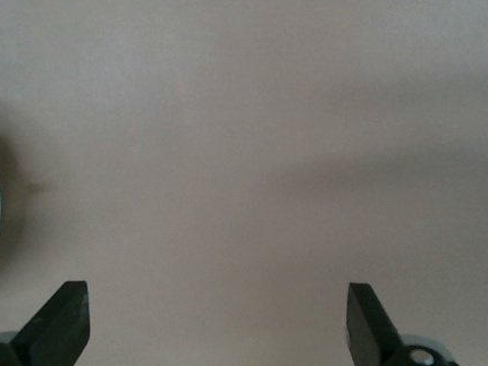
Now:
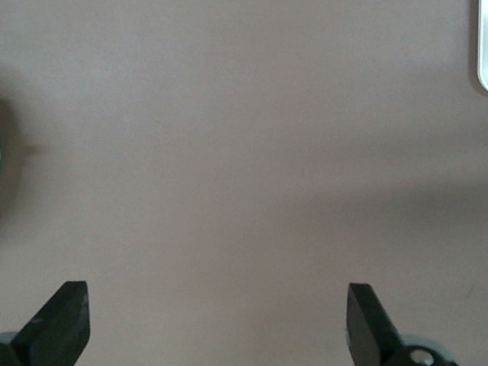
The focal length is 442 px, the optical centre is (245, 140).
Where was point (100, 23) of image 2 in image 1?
[98, 45]
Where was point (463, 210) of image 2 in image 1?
out of view
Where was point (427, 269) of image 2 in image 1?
[473, 297]
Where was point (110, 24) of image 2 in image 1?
[110, 46]
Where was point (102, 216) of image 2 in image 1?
[115, 256]
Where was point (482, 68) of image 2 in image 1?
out of view
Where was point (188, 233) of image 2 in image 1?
[210, 270]
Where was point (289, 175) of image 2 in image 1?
[318, 202]
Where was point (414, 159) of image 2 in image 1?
[457, 178]
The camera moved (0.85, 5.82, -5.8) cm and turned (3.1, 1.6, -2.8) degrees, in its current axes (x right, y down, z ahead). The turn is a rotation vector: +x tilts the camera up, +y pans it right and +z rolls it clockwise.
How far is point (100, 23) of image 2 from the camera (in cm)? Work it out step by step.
Match in image 1: (98, 45)
Lens distortion: small
Corrected for the turn = (98, 45) rotated by (-3.1, -1.6, 2.8) degrees = (90, 62)
Parallax in y = 62 - 23 = 39 px
Pixels from centre = 62 - 140 = -78 px
Depth = (focal length * move down - pixels from centre * move ahead) / parallax = (442 * 5.82 - (-78) * (-5.8)) / 39 = (2572.44 - 452.4) / 39 = 2120.04 / 39 = 54.4 cm
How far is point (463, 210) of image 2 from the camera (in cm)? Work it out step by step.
Match in image 1: out of view, so can't triangulate
Depth ~ 56.2 cm
